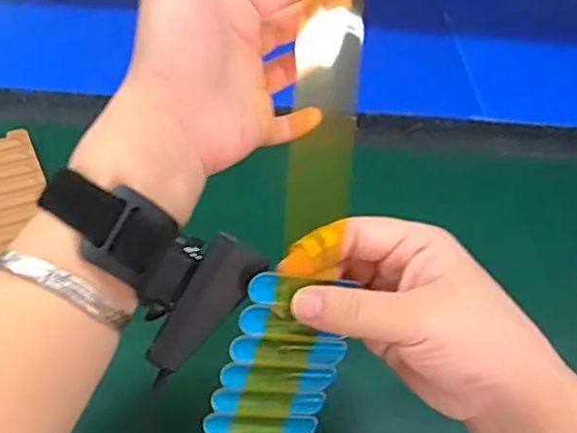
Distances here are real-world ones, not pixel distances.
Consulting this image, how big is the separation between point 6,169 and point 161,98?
0.259 m

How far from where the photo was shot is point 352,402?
44.3cm

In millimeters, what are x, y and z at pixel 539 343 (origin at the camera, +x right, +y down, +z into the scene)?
(106, 57, 292)

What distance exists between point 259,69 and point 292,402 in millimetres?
171

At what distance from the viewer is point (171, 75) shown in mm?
260

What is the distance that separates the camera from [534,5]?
118.3 cm

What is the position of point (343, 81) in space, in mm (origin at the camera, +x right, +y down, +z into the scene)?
(22, -62, 311)

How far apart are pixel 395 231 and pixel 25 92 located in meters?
0.388

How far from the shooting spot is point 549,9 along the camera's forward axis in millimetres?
1174

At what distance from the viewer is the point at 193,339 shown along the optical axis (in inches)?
10.97

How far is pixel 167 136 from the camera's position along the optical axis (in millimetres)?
263

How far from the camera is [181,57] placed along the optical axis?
263 mm

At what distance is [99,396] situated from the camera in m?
0.336

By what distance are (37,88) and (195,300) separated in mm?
356

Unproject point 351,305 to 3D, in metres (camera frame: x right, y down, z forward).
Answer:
(0.025, 0.041, 0.283)

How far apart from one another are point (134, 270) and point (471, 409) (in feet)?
0.540

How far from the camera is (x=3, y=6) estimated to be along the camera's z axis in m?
0.616
